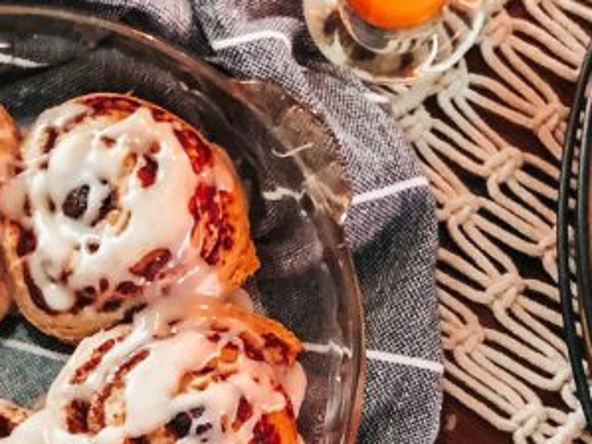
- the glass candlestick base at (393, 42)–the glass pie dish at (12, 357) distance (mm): 171
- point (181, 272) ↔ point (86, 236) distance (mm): 33
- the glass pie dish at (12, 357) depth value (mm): 740
